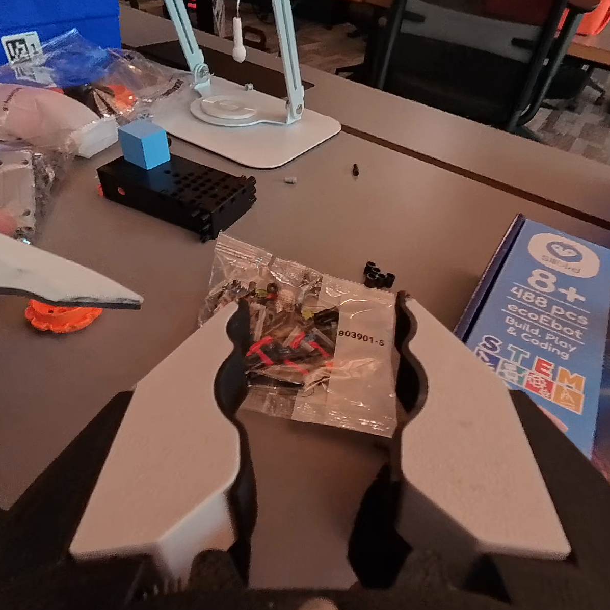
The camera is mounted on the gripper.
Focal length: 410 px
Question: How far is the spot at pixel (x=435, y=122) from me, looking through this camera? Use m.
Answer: 0.564

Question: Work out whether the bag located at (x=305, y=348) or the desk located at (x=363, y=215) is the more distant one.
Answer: desk

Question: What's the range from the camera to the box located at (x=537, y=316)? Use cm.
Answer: 20.6

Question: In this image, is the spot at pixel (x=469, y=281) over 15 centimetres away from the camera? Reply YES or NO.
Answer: YES

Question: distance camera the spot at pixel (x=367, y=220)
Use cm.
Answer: 36.9

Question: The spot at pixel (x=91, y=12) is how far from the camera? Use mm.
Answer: 529

